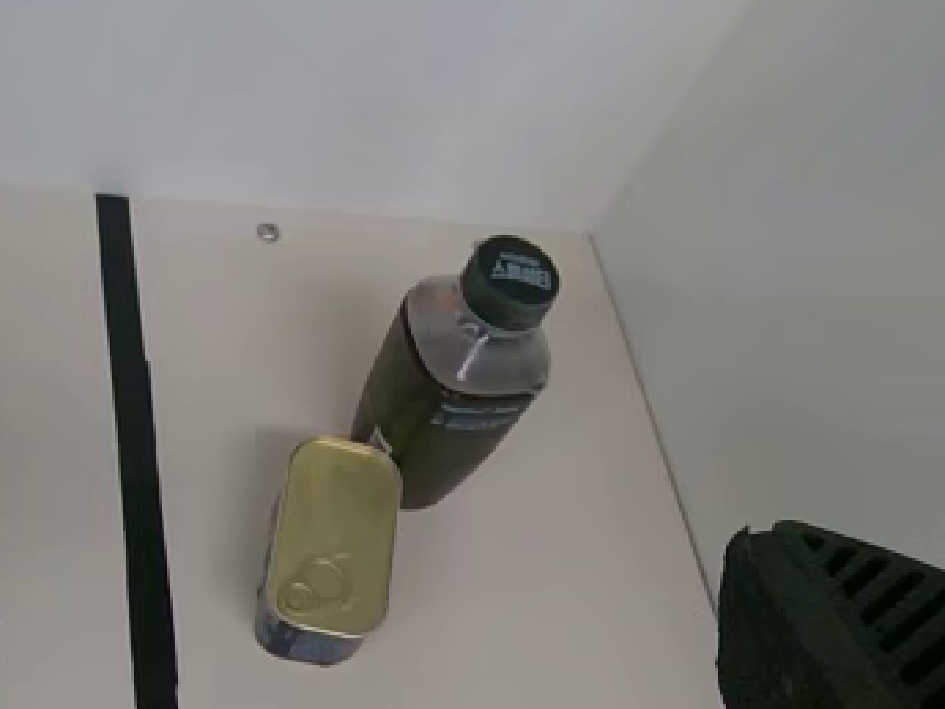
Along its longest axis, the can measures 10.6 centimetres.
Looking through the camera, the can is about 49.5 centimetres away.
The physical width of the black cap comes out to 3.9 centimetres.
